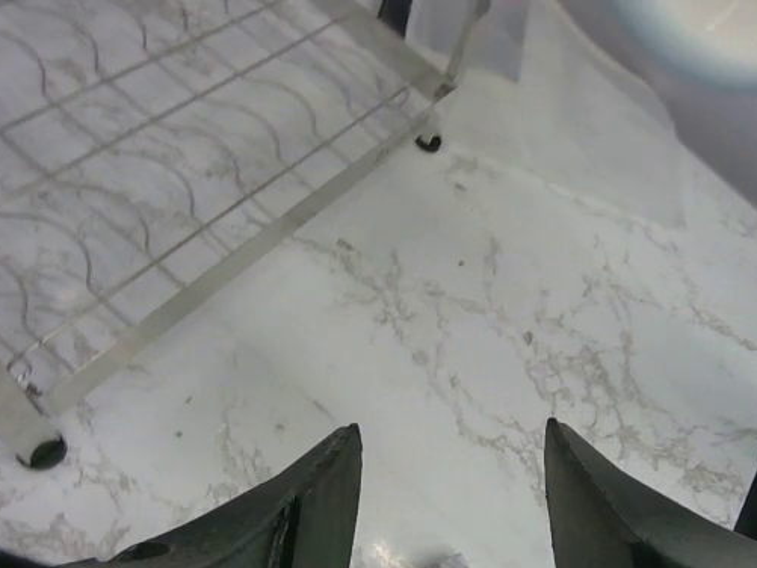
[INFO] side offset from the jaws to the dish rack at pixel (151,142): 0.22 metres to the left
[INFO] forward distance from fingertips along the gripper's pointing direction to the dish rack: 0.32 metres
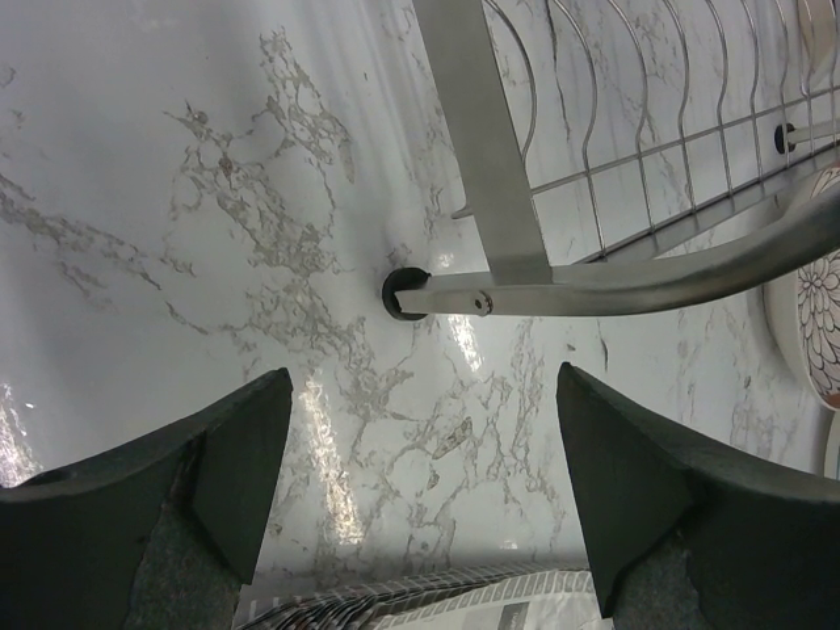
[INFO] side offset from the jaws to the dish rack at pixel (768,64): 0.27 metres to the right
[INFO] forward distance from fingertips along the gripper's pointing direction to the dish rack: 0.33 metres
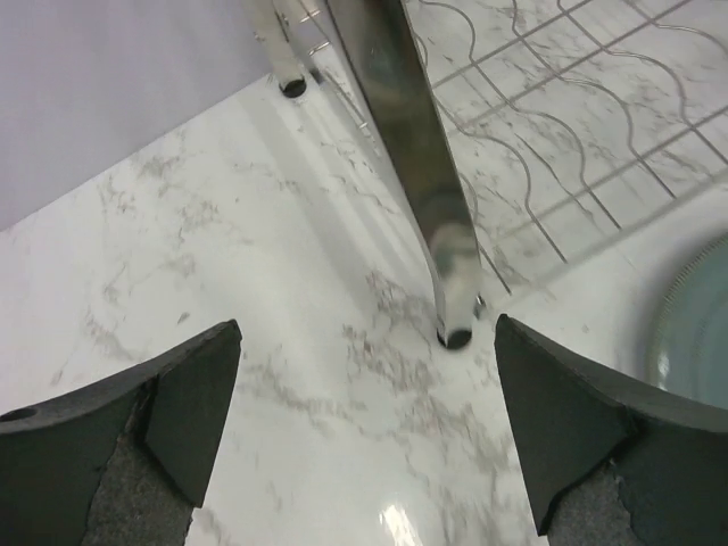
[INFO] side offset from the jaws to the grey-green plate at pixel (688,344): 0.20 metres to the right
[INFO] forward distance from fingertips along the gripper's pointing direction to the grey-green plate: 0.06 metres
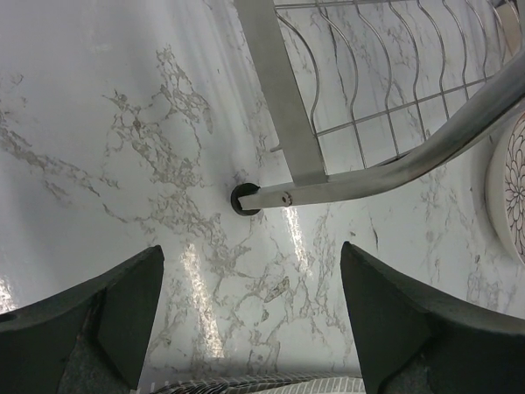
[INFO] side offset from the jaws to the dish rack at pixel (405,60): 0.16 metres to the right
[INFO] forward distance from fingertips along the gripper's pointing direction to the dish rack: 0.26 metres
